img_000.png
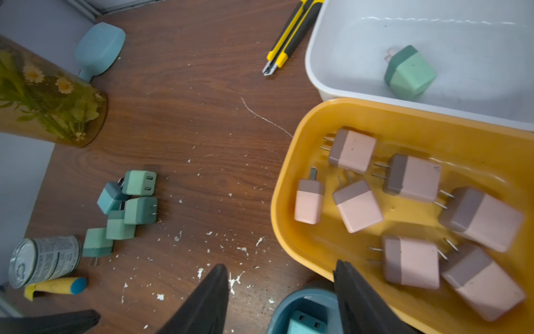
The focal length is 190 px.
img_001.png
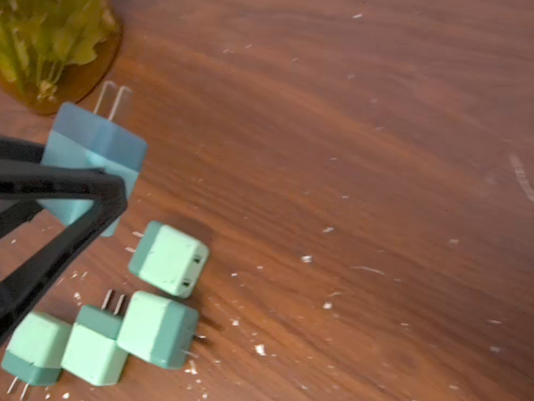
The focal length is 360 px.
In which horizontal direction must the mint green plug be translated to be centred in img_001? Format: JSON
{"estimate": "right"}
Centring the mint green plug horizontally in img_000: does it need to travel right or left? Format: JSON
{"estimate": "left"}
